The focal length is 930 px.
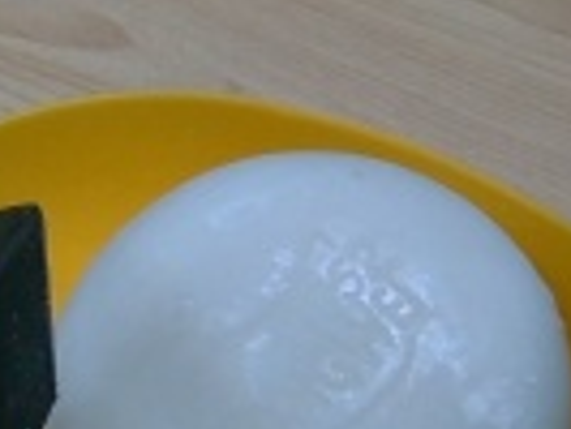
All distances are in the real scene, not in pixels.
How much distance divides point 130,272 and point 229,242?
1.3 centimetres

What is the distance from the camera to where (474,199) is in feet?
0.423

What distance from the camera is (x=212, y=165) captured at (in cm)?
14.2

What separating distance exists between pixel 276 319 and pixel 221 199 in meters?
0.019

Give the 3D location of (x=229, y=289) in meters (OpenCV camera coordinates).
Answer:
(-0.007, 0.009, 0.114)

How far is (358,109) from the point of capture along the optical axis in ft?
0.675

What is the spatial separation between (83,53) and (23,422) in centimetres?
14.3

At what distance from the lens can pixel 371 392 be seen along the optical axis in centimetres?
10.6

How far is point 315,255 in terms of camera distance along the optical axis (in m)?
0.115

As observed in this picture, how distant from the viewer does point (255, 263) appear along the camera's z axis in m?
0.116

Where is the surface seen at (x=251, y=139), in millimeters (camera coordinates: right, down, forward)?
(-5, -11, 139)

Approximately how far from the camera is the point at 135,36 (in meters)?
0.222

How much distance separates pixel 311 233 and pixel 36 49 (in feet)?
0.425

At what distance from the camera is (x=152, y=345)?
0.365ft

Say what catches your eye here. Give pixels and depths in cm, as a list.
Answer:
- white ball [315,409]: 10.5 cm
